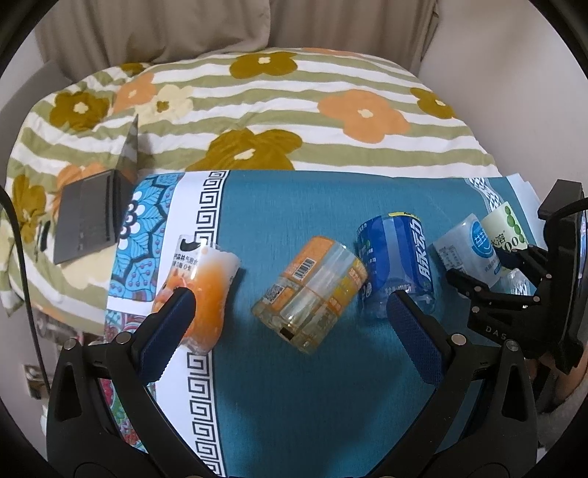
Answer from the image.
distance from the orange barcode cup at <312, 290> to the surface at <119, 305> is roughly 206 millimeters
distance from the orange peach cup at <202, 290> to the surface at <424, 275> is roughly 171 millimeters
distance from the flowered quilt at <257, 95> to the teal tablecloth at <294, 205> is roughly 566 millimeters
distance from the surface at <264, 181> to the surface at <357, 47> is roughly 1247 millimeters
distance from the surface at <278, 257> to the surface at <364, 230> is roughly 86 millimeters
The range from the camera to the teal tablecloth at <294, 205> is 246 millimeters.
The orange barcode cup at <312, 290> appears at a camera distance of 150 millimeters.
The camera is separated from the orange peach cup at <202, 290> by 151 millimeters.
